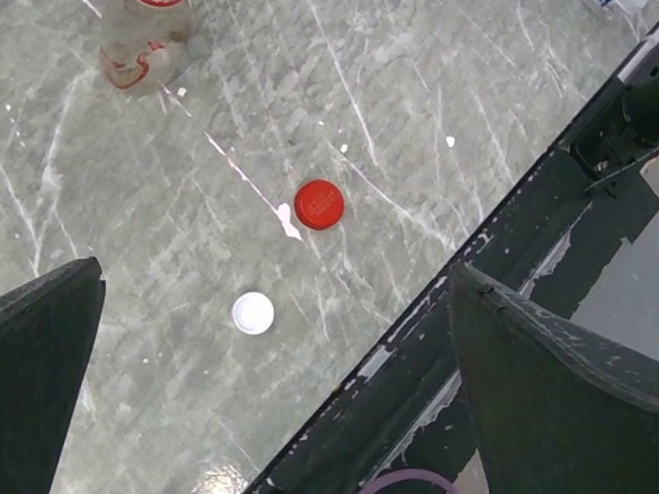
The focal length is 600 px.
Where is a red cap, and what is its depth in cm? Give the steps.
Position in the image: (318, 198)
Opposite edges: (302, 187), (336, 222)
Span in pixels = √((336 − 302)² + (222 − 187)²) = 49 px
Physical span ≈ 3.9 cm
Depth = focal length × physical span ÷ span in pixels = 600 × 3.9 ÷ 49 = 47.8 cm
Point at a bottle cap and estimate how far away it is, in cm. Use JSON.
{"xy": [252, 312], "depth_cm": 45.1}
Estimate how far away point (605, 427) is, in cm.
7.3
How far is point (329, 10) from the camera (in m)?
0.541
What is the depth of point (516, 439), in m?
0.102
